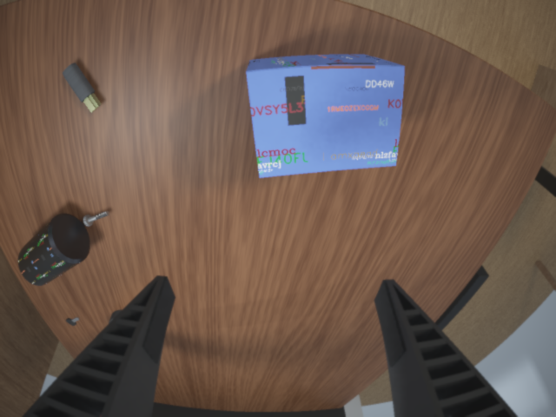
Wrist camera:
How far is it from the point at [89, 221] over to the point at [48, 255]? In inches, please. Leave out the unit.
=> 2.7
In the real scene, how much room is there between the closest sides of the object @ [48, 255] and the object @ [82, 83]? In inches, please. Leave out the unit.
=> 5.5
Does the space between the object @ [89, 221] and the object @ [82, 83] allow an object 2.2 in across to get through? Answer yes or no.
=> Yes.
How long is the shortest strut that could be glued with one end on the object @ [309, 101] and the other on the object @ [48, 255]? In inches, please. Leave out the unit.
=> 9.9
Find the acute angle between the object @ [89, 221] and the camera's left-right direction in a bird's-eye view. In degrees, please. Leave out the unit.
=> 16
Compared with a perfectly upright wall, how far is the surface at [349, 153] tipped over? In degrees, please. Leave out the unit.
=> 90
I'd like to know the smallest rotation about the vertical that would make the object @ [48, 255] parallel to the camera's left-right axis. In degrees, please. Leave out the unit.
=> 27
